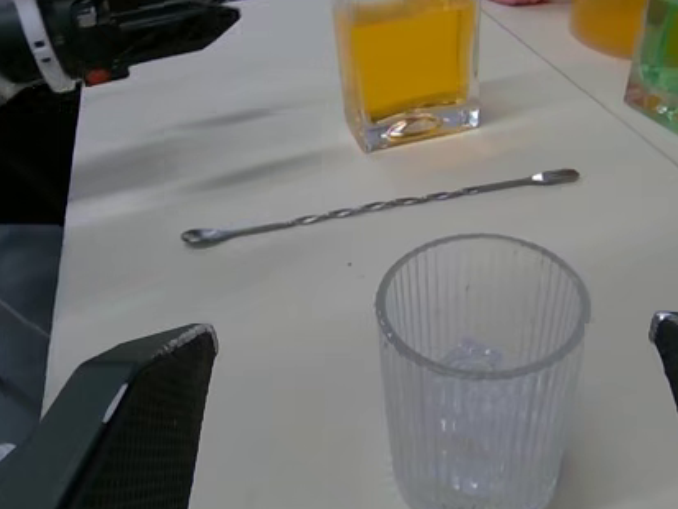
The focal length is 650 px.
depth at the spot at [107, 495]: 0.065 m
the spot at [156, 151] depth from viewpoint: 0.486 m
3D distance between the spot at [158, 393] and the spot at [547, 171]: 0.382 m
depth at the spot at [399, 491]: 0.251 m
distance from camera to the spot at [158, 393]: 0.078 m
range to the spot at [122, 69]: 0.396 m
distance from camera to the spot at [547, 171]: 0.418 m
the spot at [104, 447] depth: 0.065 m
